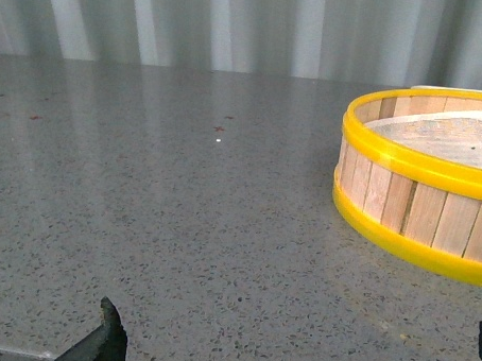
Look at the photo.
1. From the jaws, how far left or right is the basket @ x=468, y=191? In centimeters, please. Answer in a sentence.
With respect to the gripper tips, the lateral displacement of the basket @ x=468, y=191 is 10 centimeters right.
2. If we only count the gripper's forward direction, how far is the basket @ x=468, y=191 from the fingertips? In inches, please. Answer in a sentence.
The along-axis distance from the fingertips to the basket @ x=468, y=191 works out to 5 inches.
